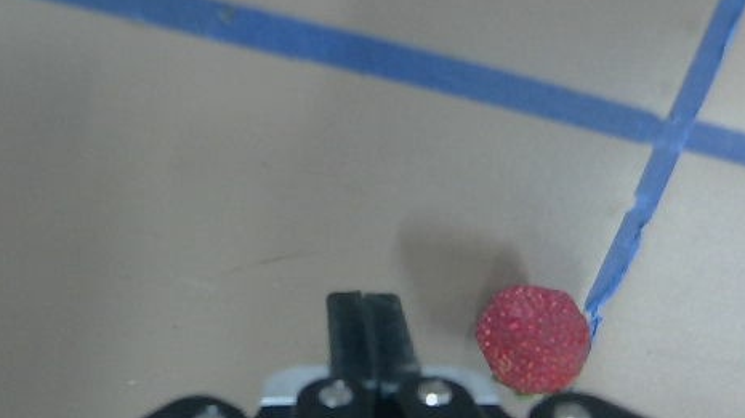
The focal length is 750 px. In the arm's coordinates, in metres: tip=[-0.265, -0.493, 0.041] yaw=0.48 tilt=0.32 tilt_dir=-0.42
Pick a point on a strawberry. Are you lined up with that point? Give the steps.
Strawberry: pixel (531, 329)
Spot straight below the gripper: (315, 211)
Gap right in the picture ≈ 0.062 m
Gap up in the picture ≈ -0.040 m
Picture right, in the arm's axes = (cos(yaw), sin(yaw)) = (cos(0.48), sin(0.48)) = (0.887, 0.462)
Picture up, in the arm's axes = (-sin(yaw), cos(yaw)) = (-0.462, 0.887)
Move = gap right * picture right + gap up * picture up = 0.062 * (0.887, 0.462) + (-0.040) * (-0.462, 0.887) = (0.073, -0.007) m
Target = tip + move = (-0.265, -0.493) + (0.073, -0.007) = (-0.192, -0.500) m
Length of the move = sqrt(0.073^2 + (-0.007)^2) = 0.073 m
Lined up (within 0.02 m)? 0.073 >= 0.02, so no
